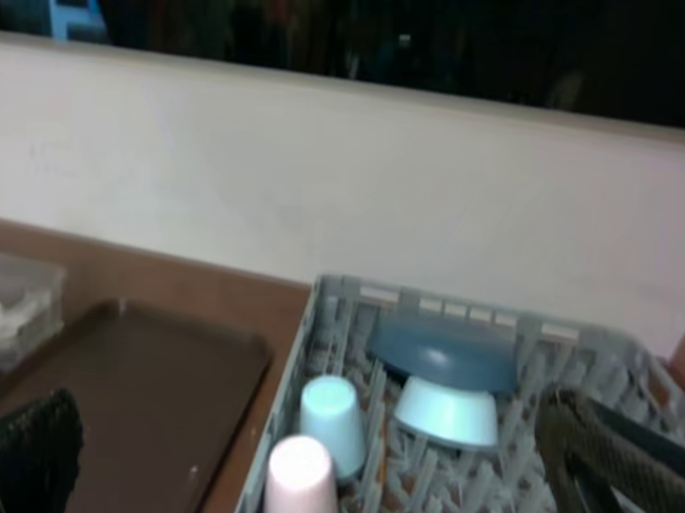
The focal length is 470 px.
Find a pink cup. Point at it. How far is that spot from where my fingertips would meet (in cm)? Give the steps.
Where the fingertips would meet: at (296, 425), depth ≈ 9.5 cm
Pink cup: at (299, 492), depth ≈ 38.6 cm
Forward = object depth − fingertip depth = 38.6 − 9.5 = 29.1 cm
Right of the fingertips ≈ 0.2 cm
Down from the fingertips ≈ 16.4 cm
Straight-line distance = √(forward² + right² + down²) = √(29.1² + 0.2² + 16.4²) = 33.4 cm
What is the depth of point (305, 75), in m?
0.794
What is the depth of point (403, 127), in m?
0.763
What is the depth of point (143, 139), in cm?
87.6
